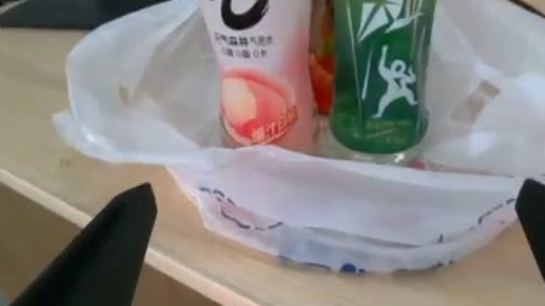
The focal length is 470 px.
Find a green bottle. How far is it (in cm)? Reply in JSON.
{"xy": [382, 57], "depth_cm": 27.1}
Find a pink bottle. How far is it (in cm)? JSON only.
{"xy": [253, 45], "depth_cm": 24.2}
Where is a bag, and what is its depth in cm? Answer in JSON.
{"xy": [537, 116], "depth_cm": 27.6}
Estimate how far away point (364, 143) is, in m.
0.31
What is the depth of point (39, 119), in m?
0.42
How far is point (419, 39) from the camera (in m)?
0.27
